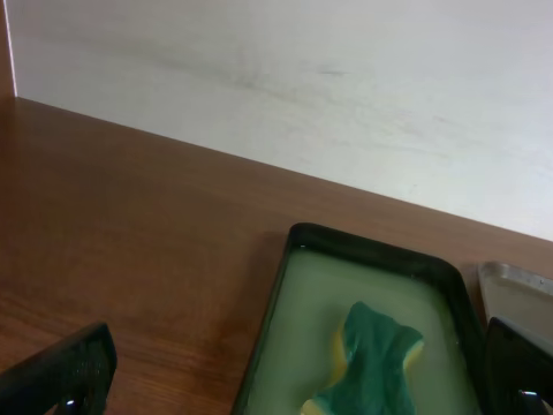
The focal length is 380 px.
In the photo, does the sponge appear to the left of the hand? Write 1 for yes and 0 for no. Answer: 0
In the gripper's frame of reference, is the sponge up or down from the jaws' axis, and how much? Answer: Down by 15.6 cm.
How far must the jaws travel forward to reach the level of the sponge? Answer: 14.7 cm.
